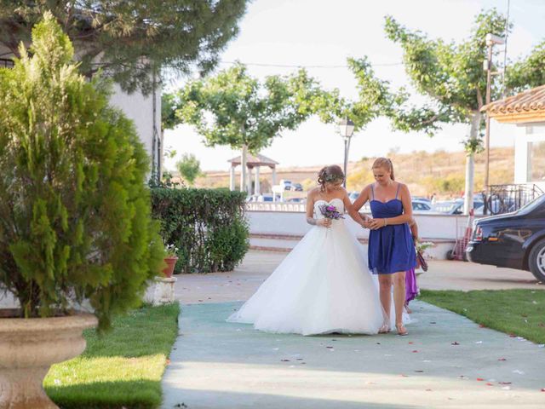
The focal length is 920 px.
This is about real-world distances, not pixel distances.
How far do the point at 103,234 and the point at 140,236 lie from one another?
0.20m

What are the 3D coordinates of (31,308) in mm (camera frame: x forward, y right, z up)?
(5172, -1346, -584)

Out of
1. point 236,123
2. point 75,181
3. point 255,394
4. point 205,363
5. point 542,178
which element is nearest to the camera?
point 75,181

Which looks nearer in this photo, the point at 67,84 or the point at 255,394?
the point at 67,84

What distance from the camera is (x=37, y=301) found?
5.19 meters

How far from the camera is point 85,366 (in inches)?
274

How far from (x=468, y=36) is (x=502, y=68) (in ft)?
8.48

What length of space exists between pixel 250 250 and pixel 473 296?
1404cm

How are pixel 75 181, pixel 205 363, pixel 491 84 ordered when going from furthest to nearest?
pixel 491 84 > pixel 205 363 > pixel 75 181

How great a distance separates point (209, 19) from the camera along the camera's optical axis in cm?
1495

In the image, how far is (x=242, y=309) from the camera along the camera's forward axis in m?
10.2

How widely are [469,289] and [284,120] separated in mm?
34967

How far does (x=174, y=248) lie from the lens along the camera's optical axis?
16.4m

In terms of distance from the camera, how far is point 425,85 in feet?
117

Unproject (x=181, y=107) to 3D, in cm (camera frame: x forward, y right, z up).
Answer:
(5116, -502, 535)

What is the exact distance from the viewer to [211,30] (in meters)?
15.1

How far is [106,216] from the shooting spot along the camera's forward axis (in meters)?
5.02

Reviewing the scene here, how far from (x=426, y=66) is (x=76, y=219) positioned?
31718 mm

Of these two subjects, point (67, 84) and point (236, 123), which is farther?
point (236, 123)

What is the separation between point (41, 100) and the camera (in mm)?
5039

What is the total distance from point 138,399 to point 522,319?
6.07 metres

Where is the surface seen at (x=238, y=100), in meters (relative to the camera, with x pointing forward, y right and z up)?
(49.53, -1.80, 5.54)

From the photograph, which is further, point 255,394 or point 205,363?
point 205,363
